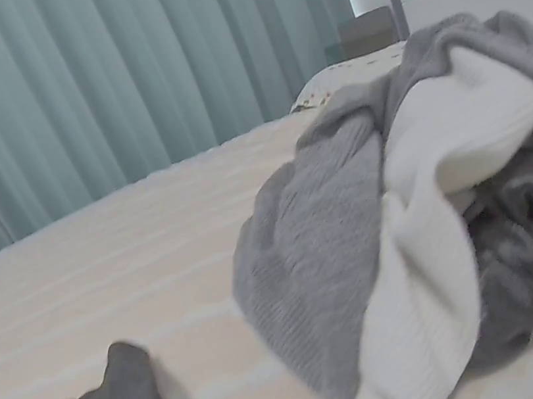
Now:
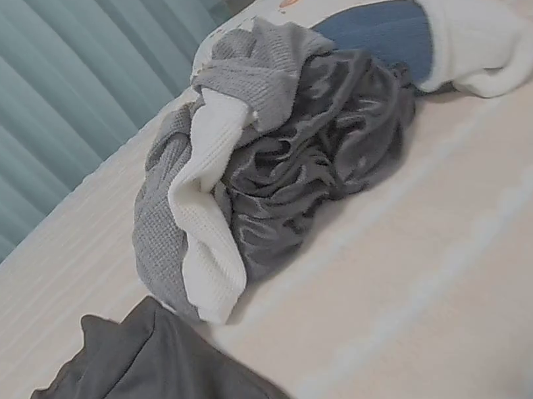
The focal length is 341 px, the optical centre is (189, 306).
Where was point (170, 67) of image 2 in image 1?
[270, 93]
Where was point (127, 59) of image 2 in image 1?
[230, 70]
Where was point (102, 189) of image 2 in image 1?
[170, 187]
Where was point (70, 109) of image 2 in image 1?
[156, 101]
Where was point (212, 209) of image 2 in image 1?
[459, 225]
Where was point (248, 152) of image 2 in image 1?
[532, 157]
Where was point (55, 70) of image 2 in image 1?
[154, 57]
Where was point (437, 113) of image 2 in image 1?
out of view
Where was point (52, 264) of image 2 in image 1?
[89, 249]
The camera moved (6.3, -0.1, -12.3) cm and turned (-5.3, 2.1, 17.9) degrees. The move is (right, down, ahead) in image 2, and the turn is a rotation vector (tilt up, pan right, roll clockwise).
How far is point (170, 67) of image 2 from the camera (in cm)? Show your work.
Match in image 1: (270, 93)
Lens distortion: too large to triangulate
Estimated depth ≈ 121.4 cm
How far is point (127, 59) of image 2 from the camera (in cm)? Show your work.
Match in image 1: (230, 70)
Lens distortion: too large to triangulate
Estimated depth ≈ 111.8 cm
